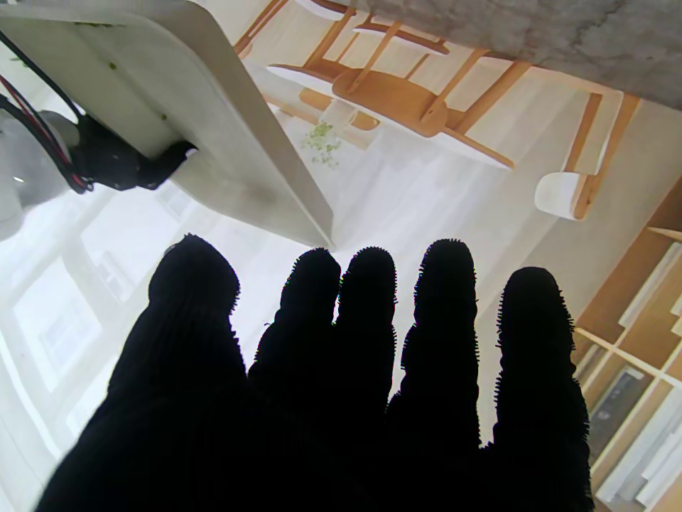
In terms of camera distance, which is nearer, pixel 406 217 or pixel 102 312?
pixel 406 217

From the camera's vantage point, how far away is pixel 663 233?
1.099 feet

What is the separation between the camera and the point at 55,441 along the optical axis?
1.699 ft

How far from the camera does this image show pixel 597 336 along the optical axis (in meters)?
0.325

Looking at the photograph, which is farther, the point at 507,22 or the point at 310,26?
the point at 310,26

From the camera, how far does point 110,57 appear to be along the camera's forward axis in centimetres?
31.7

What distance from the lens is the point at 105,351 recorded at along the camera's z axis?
526mm

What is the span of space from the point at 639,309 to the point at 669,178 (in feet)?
0.426

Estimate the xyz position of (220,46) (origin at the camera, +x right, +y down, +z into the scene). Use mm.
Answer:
(-69, -120, 225)

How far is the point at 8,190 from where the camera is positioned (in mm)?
296

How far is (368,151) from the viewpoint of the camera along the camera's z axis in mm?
472

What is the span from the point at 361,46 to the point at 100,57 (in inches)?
13.40

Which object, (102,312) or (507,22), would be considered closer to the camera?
(507,22)

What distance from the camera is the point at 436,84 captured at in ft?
1.549

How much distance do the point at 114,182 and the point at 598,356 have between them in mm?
465

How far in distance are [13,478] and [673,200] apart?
2.863 feet

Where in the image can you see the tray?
[197,106]

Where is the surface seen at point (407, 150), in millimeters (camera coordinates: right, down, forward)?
(77, -123, 454)
